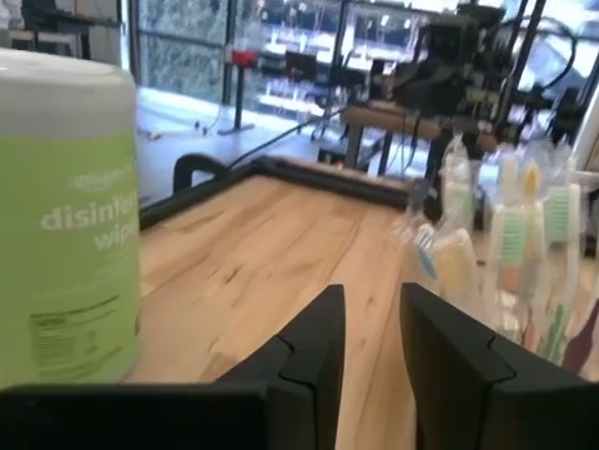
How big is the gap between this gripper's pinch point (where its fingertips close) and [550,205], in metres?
0.142

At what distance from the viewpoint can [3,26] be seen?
8.680ft

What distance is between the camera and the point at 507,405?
0.166 ft

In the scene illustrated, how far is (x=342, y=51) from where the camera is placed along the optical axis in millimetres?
4337

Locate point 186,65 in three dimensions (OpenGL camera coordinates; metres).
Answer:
(-1.355, 1.934, -5.062)

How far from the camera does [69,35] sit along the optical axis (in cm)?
371.2

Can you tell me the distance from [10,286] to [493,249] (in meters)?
0.263

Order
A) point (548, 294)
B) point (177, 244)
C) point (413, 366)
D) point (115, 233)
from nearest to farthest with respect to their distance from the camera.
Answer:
point (413, 366) < point (548, 294) < point (115, 233) < point (177, 244)

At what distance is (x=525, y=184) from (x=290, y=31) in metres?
4.786

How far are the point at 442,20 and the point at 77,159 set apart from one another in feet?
1.413

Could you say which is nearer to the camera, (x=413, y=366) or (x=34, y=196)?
(x=413, y=366)

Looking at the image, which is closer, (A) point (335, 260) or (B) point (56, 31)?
(A) point (335, 260)

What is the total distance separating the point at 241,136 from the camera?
4.552 m

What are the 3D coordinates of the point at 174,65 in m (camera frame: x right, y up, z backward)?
(-1.520, 1.952, -5.121)

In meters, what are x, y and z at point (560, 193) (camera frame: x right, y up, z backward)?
(0.135, 0.017, -0.195)

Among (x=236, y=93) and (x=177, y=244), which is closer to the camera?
(x=177, y=244)

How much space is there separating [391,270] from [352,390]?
0.222 metres

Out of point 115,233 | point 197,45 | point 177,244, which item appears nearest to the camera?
point 115,233

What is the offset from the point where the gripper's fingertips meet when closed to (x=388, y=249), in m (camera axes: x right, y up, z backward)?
(0.108, -0.015, -0.464)

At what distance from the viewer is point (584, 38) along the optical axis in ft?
12.310

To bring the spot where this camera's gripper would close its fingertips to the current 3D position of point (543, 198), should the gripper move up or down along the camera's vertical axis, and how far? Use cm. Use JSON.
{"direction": "up", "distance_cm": 3.4}

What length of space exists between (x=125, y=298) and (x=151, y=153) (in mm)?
3726

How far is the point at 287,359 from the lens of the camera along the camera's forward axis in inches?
2.54

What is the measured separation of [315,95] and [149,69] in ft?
7.429

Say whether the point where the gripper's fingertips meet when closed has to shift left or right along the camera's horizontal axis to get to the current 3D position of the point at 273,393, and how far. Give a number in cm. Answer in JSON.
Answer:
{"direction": "left", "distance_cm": 2.3}

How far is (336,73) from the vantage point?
12.700 ft

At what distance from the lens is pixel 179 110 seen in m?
4.984
